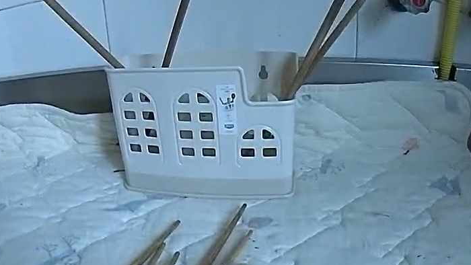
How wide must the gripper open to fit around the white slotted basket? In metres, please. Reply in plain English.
Somewhere near 0.189 m.
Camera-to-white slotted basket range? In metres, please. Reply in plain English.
Estimated at 0.410 m.
